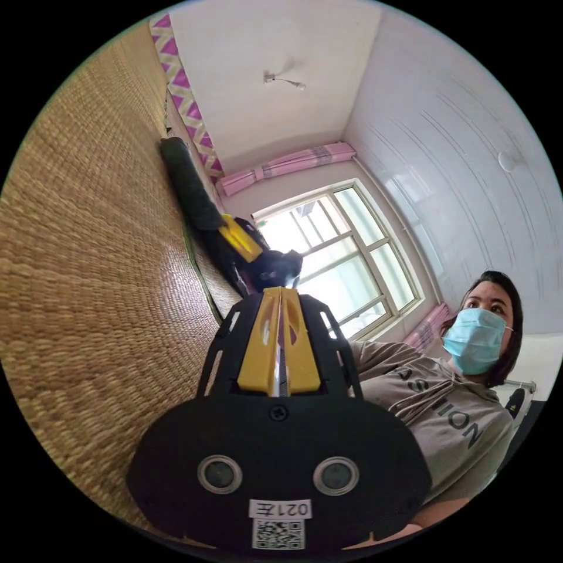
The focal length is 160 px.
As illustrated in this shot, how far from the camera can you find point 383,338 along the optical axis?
2110mm

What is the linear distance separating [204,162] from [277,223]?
147.0 centimetres

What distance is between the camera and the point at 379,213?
246.8cm

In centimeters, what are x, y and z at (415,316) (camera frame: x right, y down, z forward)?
(217.1, 49.2, 217.3)

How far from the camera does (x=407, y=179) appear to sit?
173.6 cm

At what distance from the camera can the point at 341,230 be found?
8.419 ft

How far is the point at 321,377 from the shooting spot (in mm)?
63

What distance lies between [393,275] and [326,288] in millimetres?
1242

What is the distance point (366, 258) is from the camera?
241.0cm

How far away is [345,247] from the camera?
8.301ft

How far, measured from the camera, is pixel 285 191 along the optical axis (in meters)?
2.404

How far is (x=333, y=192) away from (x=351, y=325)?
232.2 centimetres

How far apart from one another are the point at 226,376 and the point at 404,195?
3.122m

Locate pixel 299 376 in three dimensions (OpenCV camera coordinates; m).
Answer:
(0.007, 0.039, 0.065)

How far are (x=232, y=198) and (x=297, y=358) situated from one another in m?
2.778

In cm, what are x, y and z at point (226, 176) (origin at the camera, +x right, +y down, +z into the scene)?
(-89.2, -171.3, 215.2)

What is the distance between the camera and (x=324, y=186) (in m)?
2.464

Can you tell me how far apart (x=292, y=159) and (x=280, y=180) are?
1.370 feet
